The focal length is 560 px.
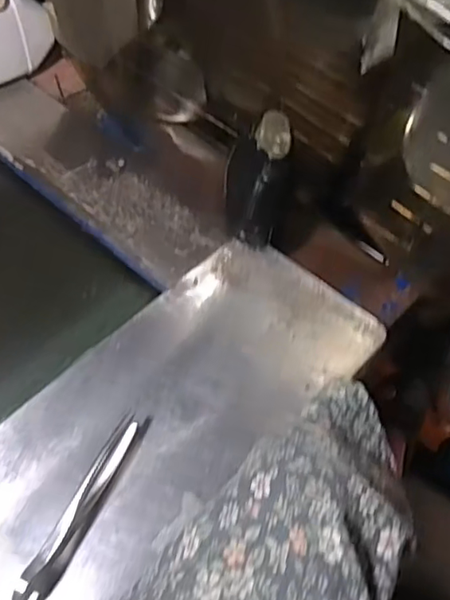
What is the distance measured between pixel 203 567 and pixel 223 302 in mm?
321

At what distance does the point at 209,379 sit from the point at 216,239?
0.644ft

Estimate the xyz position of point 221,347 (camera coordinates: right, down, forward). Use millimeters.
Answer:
(-4, 54, 615)

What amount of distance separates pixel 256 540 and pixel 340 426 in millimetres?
143

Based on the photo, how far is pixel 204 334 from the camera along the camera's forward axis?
0.622 m

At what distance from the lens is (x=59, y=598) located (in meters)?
0.473

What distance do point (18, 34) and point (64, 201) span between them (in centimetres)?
31.8

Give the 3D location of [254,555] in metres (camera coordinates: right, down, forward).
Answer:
(0.021, 0.180, 0.380)

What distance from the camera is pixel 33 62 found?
2.952 feet

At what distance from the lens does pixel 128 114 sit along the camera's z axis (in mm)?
917

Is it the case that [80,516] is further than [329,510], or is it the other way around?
[80,516]

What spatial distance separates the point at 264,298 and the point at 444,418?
508 mm

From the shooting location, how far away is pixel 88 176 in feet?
2.529

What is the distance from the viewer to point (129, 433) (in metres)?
0.558

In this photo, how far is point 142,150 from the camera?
2.880ft

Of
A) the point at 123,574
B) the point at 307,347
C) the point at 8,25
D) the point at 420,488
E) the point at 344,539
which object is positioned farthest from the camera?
the point at 420,488

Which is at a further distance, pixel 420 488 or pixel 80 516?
pixel 420 488

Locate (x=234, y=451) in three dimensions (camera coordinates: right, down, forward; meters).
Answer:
(0.009, 0.153, 0.549)

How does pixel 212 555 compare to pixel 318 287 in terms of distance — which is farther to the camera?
pixel 318 287

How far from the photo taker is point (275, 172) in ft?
2.160

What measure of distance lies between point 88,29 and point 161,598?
0.831m

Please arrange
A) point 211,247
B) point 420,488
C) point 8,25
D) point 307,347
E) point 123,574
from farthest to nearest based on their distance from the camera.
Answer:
point 420,488, point 8,25, point 211,247, point 307,347, point 123,574

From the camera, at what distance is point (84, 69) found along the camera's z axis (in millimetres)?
943
